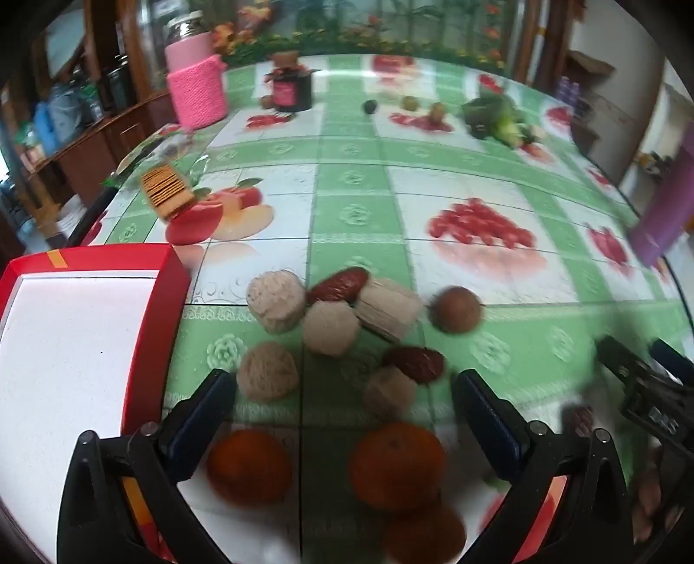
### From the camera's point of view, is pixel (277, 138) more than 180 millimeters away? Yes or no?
Yes

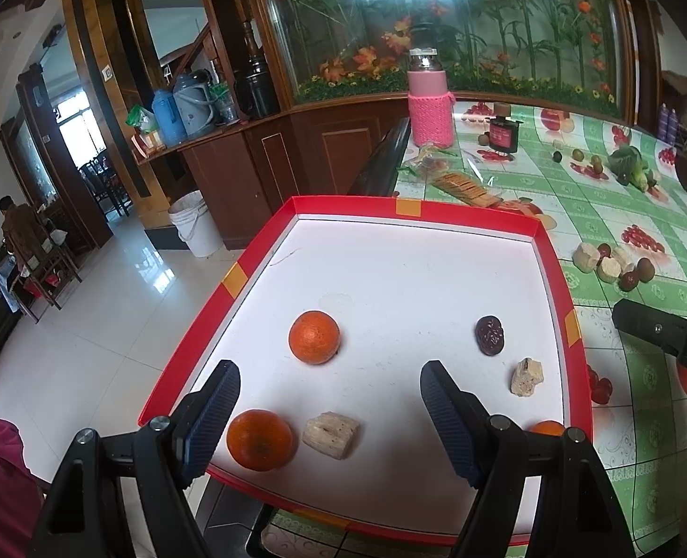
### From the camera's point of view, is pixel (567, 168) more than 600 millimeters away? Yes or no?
No

